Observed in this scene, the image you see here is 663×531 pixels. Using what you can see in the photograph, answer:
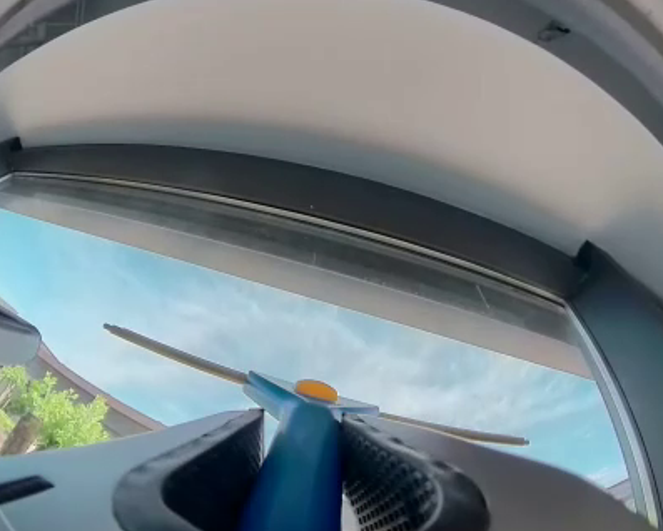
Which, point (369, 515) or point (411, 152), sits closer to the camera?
point (369, 515)

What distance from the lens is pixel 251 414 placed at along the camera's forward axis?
84 mm

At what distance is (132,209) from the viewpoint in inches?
18.83

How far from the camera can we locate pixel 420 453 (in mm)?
58

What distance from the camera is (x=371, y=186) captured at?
0.417m

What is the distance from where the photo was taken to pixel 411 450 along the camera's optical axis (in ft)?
0.198

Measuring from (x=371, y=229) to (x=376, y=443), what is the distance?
0.366 meters

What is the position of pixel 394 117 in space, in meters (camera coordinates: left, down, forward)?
(-0.097, -0.222, 0.357)

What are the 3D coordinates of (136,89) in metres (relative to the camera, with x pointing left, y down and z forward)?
(0.367, -0.360, 0.365)

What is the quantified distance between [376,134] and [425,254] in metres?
0.205

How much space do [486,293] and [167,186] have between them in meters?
0.630

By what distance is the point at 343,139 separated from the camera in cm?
38.8

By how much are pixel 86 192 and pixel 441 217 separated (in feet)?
2.607

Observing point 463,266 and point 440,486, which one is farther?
point 463,266

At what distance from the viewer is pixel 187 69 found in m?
0.345

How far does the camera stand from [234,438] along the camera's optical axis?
2.64 inches

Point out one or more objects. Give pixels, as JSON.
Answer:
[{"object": "blade", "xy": [177, 353]}]

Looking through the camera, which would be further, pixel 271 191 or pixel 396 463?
pixel 271 191
